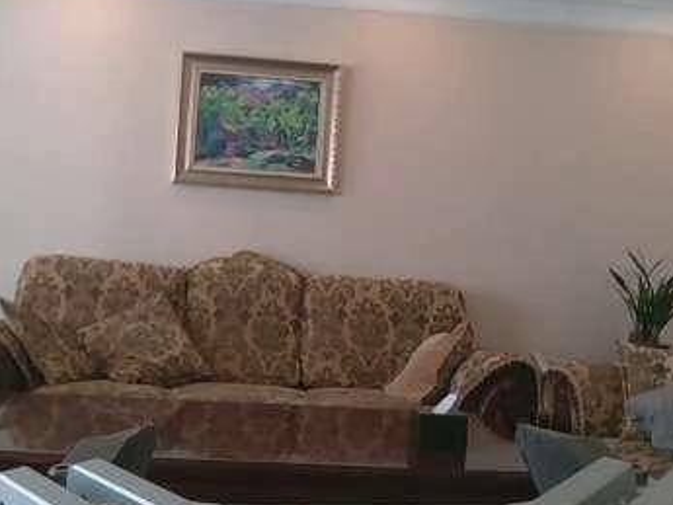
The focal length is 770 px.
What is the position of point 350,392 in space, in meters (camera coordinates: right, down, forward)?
(0.055, 0.598, 3.233)

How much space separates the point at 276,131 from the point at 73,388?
5.271 feet

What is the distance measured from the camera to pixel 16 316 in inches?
110.59

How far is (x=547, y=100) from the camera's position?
12.767ft

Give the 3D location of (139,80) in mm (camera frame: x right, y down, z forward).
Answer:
(-952, -827, 3647)

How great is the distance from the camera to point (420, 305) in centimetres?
345.3

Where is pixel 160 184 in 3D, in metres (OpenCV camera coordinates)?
(-0.847, -0.327, 3.643)

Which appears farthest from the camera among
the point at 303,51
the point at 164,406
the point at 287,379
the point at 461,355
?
the point at 303,51

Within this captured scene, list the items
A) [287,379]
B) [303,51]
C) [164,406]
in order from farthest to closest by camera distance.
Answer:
[303,51] → [287,379] → [164,406]

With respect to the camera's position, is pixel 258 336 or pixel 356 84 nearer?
pixel 258 336

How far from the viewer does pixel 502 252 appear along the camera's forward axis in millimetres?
3825

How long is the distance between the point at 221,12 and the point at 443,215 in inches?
58.03

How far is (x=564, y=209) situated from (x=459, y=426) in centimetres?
225.6

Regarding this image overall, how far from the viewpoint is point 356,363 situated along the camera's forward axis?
11.004ft

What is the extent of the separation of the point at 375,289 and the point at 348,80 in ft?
3.50

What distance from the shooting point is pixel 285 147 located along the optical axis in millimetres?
3715

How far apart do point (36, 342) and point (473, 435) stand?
167.7 centimetres

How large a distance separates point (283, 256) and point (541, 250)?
1.28 m

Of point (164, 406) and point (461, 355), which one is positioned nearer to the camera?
point (164, 406)

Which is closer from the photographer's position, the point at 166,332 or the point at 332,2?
the point at 166,332

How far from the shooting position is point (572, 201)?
3.88m

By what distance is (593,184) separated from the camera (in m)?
3.90

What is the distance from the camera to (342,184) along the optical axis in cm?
375.0
